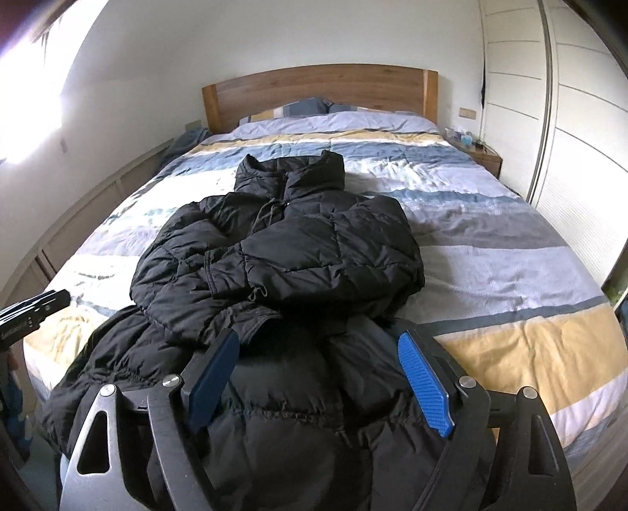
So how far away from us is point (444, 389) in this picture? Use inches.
about 2.7 inches
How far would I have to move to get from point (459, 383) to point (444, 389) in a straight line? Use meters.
about 0.007 meters
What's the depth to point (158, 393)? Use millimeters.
about 62 millimeters
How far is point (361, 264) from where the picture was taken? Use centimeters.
about 30.3 centimeters
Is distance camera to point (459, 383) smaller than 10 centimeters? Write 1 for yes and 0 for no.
1
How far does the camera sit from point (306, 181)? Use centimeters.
about 55.4 centimeters
